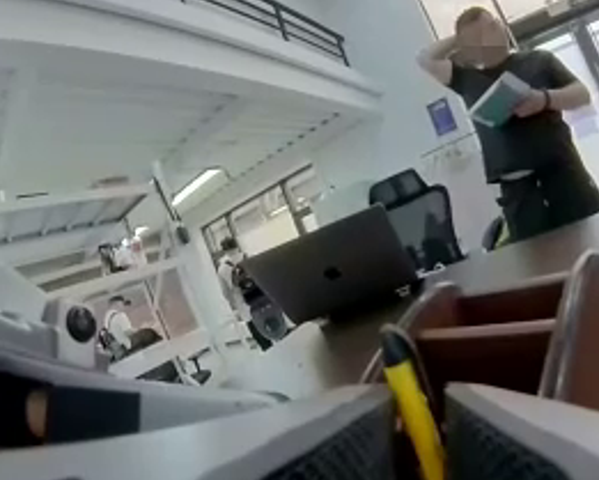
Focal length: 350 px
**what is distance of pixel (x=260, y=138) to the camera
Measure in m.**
4.61

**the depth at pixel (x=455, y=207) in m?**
3.77

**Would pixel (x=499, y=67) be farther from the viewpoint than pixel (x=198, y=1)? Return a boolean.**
False

